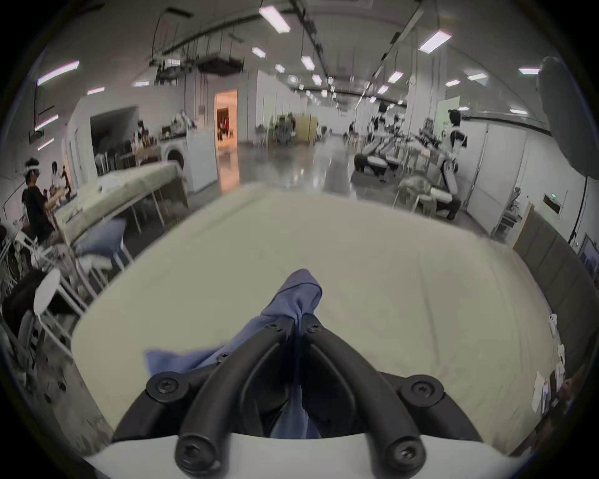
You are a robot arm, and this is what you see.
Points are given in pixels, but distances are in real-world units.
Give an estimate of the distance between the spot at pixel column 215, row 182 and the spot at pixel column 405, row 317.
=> Best guess: 2.84 m.
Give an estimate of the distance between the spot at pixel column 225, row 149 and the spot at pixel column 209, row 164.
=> Best guess: 4.50 m.
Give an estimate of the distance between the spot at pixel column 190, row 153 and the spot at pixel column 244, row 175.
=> Best guess: 1.24 m.
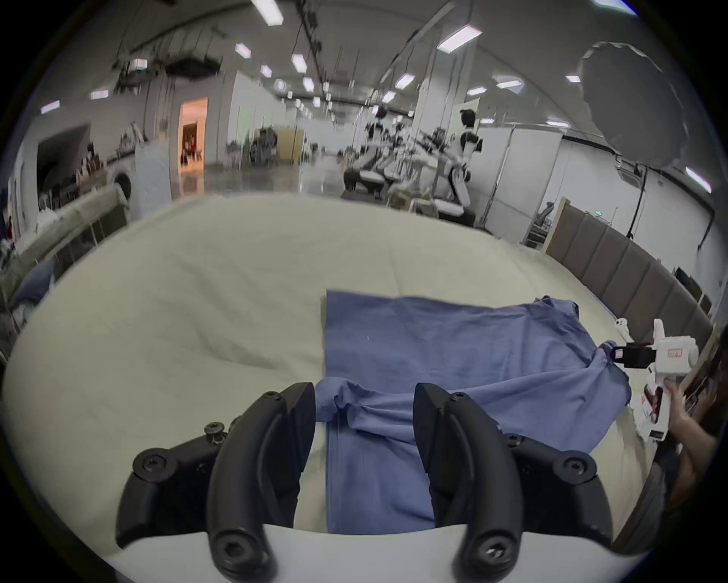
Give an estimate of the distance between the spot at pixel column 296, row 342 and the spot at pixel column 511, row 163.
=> Best guess: 3.67 m.
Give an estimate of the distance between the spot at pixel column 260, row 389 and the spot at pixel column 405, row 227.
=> Best guess: 0.64 m.
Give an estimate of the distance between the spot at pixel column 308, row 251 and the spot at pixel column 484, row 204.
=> Best guess: 3.71 m.
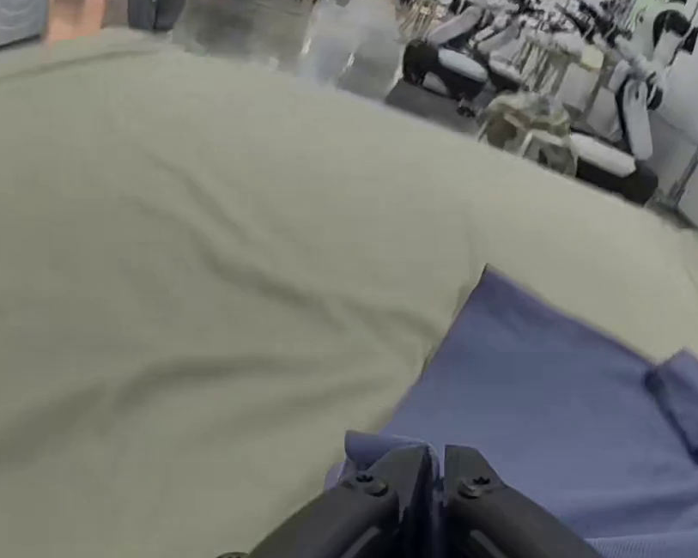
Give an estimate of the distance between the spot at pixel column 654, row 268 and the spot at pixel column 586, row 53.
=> Best guess: 3.39 m.
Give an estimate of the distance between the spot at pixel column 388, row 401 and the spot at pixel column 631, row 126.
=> Best guess: 2.78 m.
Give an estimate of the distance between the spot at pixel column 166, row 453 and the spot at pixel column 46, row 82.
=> Best guess: 0.66 m.
